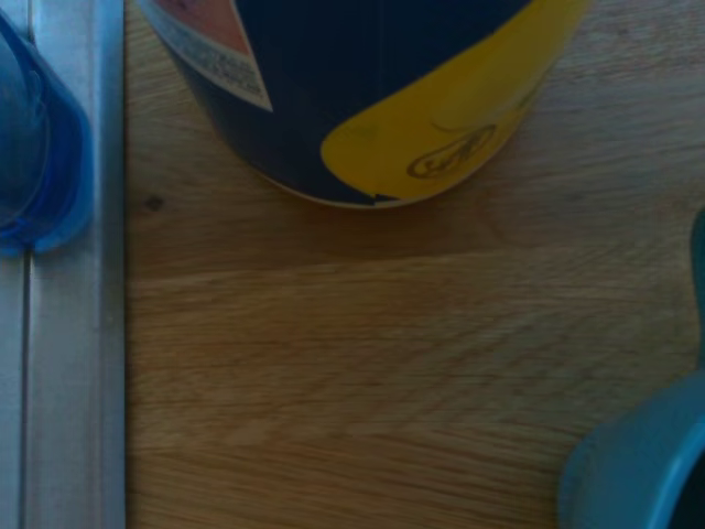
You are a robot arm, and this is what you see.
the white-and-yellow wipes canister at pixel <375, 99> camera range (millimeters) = 148
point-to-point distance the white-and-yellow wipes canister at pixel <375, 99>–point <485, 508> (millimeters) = 147
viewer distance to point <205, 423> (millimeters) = 230
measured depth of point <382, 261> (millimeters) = 239
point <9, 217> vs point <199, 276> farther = point <199, 276>
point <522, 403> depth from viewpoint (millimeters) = 229
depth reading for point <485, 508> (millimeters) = 225
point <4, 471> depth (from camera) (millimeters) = 224
